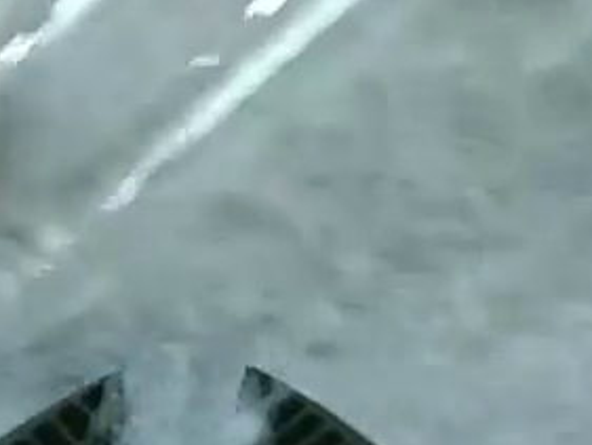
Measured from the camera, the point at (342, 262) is 5.8 inches away.
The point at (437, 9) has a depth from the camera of 5.9 inches.
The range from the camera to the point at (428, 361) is 5.6 inches.
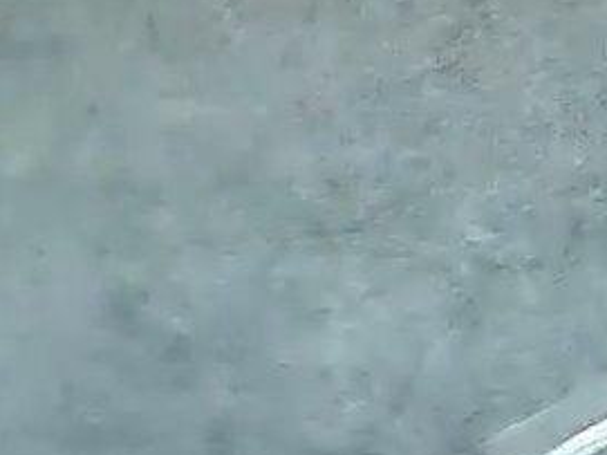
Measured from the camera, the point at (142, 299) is 11.2 inches away.
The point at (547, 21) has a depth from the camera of 10.7 inches.
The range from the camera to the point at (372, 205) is 10.5 inches.
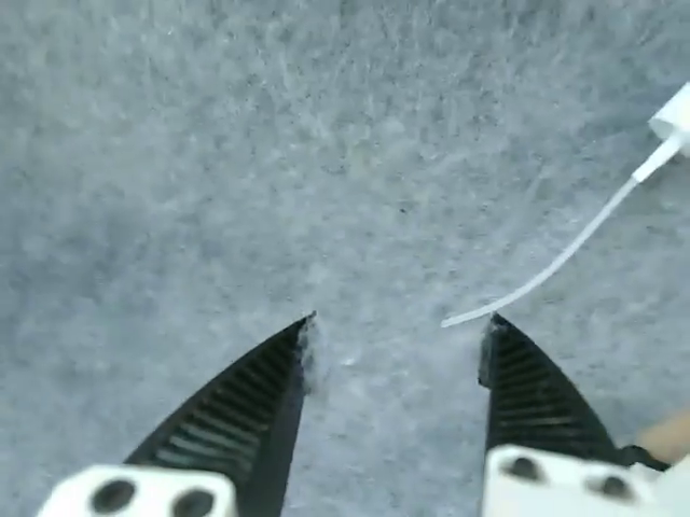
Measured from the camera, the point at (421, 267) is 7.9 inches away.
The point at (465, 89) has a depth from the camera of 6.8 inches.
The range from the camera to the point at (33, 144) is 7.9 inches.
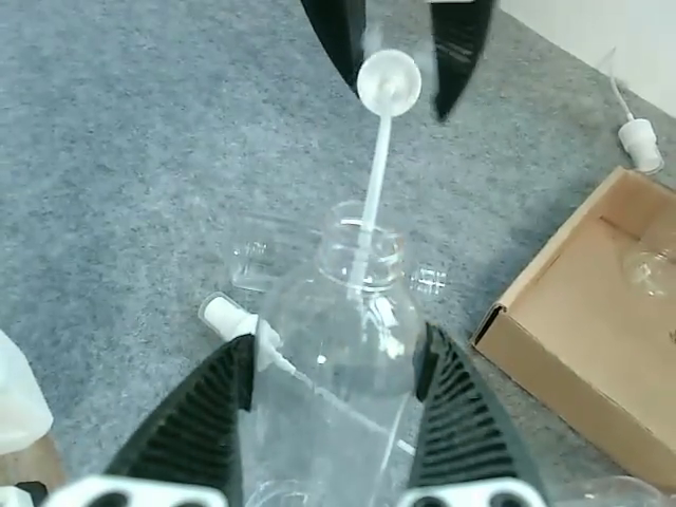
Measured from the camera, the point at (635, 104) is 16.5 inches away.
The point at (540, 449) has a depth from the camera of 8.9 inches.
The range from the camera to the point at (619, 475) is 8.7 inches.
